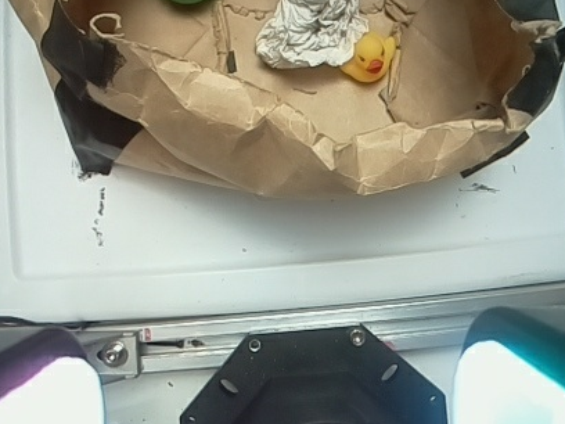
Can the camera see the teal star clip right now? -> no
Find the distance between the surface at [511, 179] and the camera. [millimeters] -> 288 millimeters
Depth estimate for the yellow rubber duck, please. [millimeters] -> 269 millimeters
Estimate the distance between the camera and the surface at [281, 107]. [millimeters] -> 167 millimeters
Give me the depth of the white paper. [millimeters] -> 267 millimeters
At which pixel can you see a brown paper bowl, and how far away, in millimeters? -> [290, 139], 166 millimeters
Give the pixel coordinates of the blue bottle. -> not found
